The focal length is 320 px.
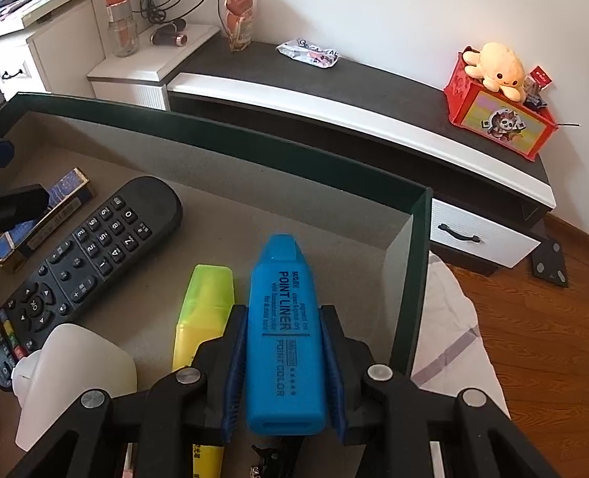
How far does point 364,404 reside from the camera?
0.228ft

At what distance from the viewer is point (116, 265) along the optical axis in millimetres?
137

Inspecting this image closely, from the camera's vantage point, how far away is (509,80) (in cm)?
63.0

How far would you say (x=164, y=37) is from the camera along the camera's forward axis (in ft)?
2.620

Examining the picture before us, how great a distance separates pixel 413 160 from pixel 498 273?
62.7 centimetres

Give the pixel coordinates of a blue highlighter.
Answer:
[285, 337]

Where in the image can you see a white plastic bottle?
(75, 384)

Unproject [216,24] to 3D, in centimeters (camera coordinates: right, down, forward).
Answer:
(-26.5, -75.3, 90.7)

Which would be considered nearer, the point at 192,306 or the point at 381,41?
the point at 192,306

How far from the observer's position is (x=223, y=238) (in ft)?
0.560

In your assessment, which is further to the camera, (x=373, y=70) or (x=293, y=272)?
(x=373, y=70)

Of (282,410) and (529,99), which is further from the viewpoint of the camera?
(529,99)

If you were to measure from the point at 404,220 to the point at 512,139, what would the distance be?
910mm

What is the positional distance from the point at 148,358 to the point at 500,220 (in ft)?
3.174

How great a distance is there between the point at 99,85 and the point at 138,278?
37.73 inches

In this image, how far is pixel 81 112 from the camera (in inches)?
6.08

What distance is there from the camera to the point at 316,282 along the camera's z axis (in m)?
0.164

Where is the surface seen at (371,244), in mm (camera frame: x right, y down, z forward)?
(43, 3, 174)

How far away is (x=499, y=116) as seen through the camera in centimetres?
72.3
